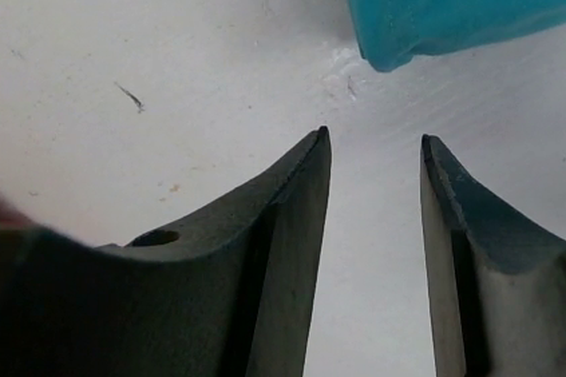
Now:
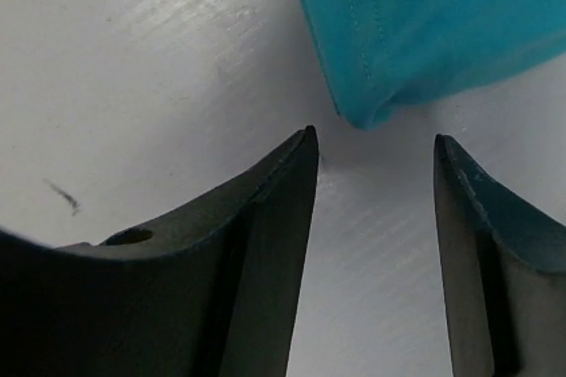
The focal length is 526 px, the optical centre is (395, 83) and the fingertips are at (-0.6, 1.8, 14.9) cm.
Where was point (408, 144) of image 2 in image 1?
[428, 81]
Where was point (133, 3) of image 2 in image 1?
out of view
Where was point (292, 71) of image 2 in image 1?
[327, 10]
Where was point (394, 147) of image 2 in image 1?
[414, 84]
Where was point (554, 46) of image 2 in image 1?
out of view
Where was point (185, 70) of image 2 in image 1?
[235, 3]
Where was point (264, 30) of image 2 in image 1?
out of view
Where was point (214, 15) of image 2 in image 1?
out of view
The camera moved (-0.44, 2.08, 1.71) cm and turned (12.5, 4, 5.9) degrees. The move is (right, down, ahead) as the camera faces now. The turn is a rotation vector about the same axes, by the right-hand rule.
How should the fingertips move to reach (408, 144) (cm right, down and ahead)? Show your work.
Match in image 1: (428, 81)
Lens distortion: small
Corrected for the turn = (428, 81) rotated by (-12.5, -4, -5.9) degrees = (397, 196)
Shift in y = 196 - 144 = 52 px
Pixels from centre = 196 - 83 = 113 px
Depth = (focal length * move down - pixels from centre * move ahead) / shift = (526 * 2.08 - 113 * 1.71) / 52 = (1094.08 - 193.23) / 52 = 900.85 / 52 = 17.3 cm
Right of the camera = (x - centre x) * depth / focal length = (408 - 395) * 17.3 / 526 = 0.4 cm
Down from the camera = (y - centre y) * depth / focal length = (144 - 83) * 17.3 / 526 = 2.0 cm
From the fingertips = (right, down, depth) - fingertips = (0.4, 2.0, 17.3) - (-0.6, 1.8, 14.9) = (1.0, 0.2, 2.4) cm
Between the fingers? no
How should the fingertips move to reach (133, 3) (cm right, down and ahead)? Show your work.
Match in image 1: out of view, so can't triangulate
Depth by eye ~ 14.5 cm
Right of the camera = (x - centre x) * depth / focal length = (133 - 395) * 14.5 / 526 = -7.2 cm
Down from the camera = (y - centre y) * depth / focal length = (3 - 83) * 14.5 / 526 = -2.2 cm
From the fingertips = (right, down, depth) - fingertips = (-7.2, -2.2, 14.5) - (-0.6, 1.8, 14.9) = (-6.6, -4.0, -0.4) cm
Between the fingers? no
